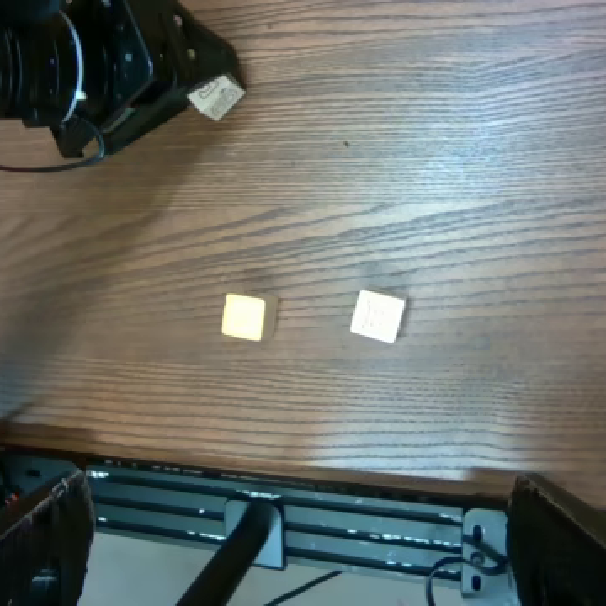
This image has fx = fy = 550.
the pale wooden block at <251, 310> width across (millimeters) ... 37
